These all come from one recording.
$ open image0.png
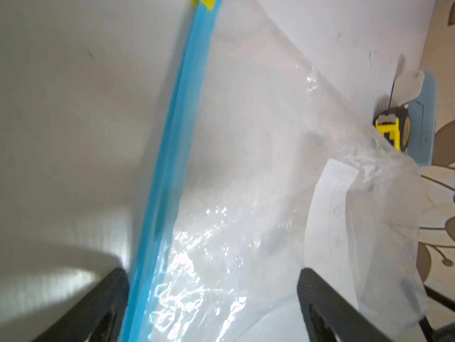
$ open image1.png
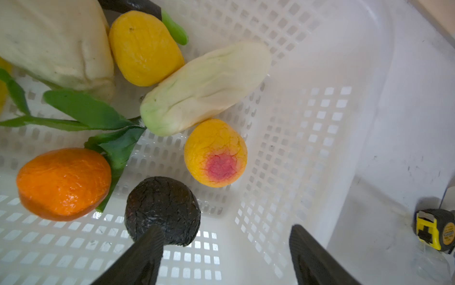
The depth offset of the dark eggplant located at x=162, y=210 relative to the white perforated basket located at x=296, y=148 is -1 inch.
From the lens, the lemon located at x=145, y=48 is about 5 inches away.
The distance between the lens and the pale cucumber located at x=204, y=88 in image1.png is 6 inches.
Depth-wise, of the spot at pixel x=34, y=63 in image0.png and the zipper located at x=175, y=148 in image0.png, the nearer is the spot at pixel x=34, y=63 in image0.png.
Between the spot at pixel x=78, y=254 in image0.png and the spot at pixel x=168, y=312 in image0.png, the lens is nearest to the spot at pixel x=78, y=254 in image0.png.
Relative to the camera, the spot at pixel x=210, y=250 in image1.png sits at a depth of 7 inches.
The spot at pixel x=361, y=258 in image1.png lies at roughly 12 inches from the camera.
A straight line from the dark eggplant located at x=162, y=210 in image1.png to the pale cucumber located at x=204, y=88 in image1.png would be 4 inches long.
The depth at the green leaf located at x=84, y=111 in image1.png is 4 inches.
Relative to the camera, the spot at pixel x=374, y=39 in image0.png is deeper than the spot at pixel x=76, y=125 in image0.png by 7 inches.
